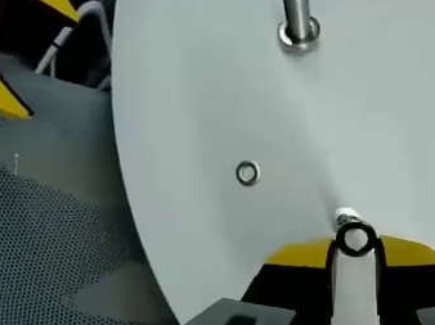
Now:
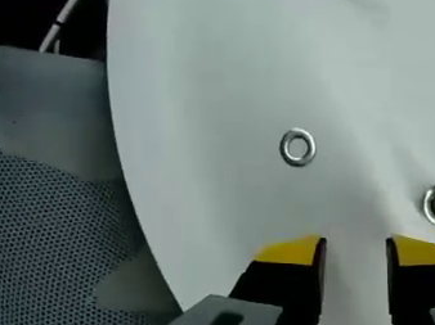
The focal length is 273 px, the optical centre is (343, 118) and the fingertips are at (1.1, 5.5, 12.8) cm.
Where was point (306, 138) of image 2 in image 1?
[254, 167]
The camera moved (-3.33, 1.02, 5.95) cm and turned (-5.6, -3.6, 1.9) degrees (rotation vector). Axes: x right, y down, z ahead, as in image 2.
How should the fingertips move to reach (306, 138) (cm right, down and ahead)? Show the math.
Match in image 1: (254, 167)
Lens distortion: too large to triangulate
Estimated depth ≈ 14.4 cm
Right of the camera = (x − centre x) × depth ÷ focal length = (306 − 343) × 14.4 ÷ 273 = -2.0 cm
Down from the camera = (y − centre y) × depth ÷ focal length = (138 − 118) × 14.4 ÷ 273 = 1.1 cm
From the fingertips = (right, down, depth) − fingertips = (-2.0, 1.1, 14.4) − (1.1, 5.5, 12.8) = (-3.1, -4.4, 1.6) cm
If I closed now, would that point be between the fingertips? no
